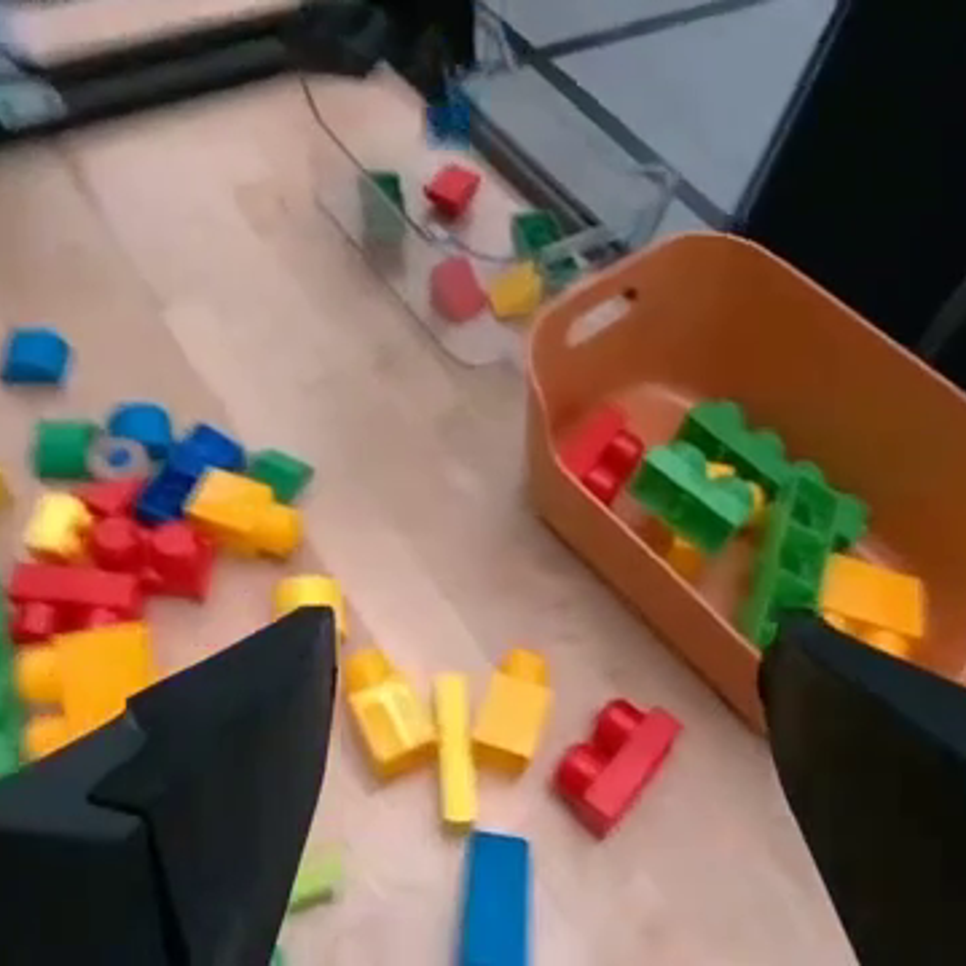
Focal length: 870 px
What's the 3D distance the small green block at pixel (x=283, y=470) to the blue block at pixel (x=497, y=862)? Tell me briefly.
Answer:
Roughly 24.3 centimetres.
How long is the large yellow block at pixel (x=519, y=696) physically? Tell me briefly.
Answer:
About 6.0 centimetres.
Width of the large yellow block at pixel (x=519, y=696) please. Tell me briefly.
Answer:
Just about 3.3 centimetres.
